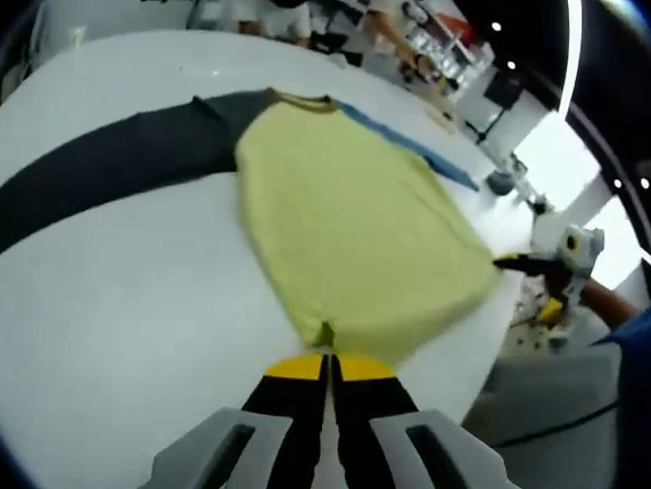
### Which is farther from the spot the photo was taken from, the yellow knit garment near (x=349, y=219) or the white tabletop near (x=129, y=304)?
The yellow knit garment is further.

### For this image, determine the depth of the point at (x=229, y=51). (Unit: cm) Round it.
Somewhere near 43 centimetres.

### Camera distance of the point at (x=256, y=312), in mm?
About 138 millimetres.

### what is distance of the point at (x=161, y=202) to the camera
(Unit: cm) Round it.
15 centimetres from the camera.

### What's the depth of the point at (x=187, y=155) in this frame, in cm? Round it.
The depth is 18 centimetres.

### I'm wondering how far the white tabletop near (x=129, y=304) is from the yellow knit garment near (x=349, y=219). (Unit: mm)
Estimated: 192 millimetres.

